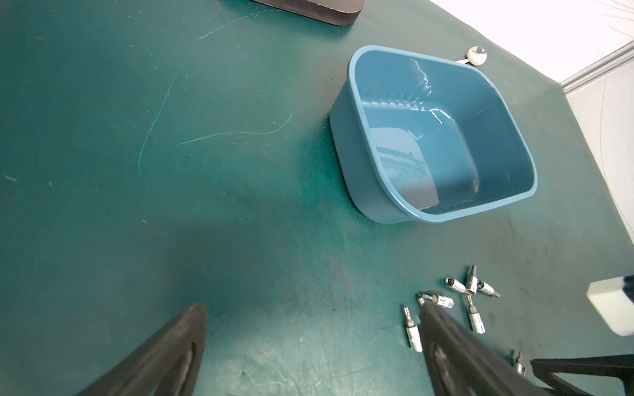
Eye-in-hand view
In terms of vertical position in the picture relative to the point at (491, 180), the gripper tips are further down.
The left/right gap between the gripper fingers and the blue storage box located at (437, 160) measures 6.2 in to the right.
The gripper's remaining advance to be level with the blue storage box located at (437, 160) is 8.2 in.
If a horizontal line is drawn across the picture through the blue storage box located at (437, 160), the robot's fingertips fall below it.
